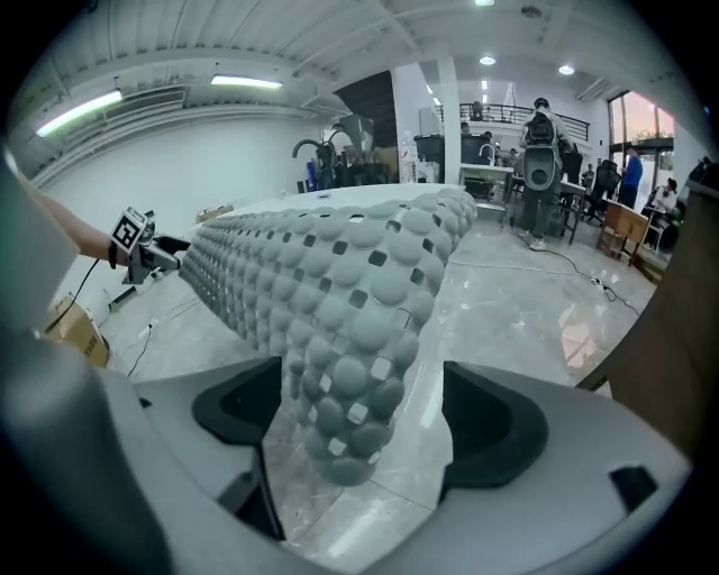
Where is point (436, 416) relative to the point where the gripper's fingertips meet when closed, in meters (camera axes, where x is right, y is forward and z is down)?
(0.247, 0.312, 0.369)

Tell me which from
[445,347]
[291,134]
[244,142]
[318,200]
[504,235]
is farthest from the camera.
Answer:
[291,134]

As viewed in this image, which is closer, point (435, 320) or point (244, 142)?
point (435, 320)

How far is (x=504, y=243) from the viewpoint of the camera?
4.686 feet

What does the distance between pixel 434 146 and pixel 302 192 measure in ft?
8.048

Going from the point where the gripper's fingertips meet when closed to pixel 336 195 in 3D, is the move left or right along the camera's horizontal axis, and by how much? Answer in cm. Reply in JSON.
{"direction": "left", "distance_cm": 11.9}

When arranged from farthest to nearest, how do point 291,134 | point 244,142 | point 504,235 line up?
1. point 291,134
2. point 244,142
3. point 504,235

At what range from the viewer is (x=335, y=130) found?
1.973 meters

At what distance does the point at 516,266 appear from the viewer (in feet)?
3.417

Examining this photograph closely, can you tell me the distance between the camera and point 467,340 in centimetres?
63.0

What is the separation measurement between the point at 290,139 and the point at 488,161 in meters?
4.254

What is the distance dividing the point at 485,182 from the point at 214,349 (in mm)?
3424

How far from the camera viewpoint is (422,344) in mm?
654

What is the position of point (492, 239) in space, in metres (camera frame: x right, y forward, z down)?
(1.427, 1.515, -0.443)

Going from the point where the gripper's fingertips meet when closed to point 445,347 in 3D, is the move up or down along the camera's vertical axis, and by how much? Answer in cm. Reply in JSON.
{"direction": "down", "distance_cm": 22.1}

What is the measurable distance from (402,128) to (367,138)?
2.677 ft

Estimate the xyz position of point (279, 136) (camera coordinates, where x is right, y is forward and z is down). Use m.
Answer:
(-1.905, 3.057, -3.434)

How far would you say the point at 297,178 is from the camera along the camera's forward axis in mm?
3800

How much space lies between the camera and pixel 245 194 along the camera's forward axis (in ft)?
9.821

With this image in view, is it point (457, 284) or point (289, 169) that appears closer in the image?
point (457, 284)

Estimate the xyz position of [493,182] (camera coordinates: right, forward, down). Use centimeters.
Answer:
(185.3, 177.5, -136.3)

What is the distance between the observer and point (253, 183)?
3.042 meters

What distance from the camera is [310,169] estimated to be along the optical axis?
0.883 meters

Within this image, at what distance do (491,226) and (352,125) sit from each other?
10.050ft

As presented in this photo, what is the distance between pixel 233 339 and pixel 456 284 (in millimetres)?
1320

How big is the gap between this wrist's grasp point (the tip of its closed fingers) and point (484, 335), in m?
0.794
